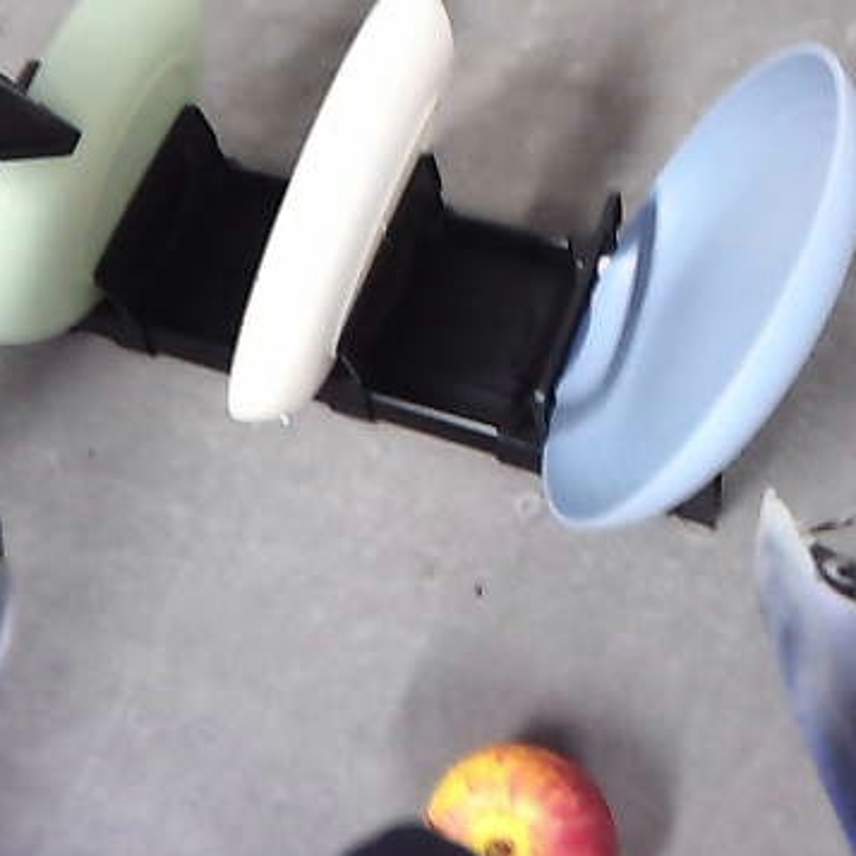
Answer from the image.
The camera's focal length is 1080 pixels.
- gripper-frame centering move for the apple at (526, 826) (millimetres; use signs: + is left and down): (-46, 219)
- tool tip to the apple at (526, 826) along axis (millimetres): 173
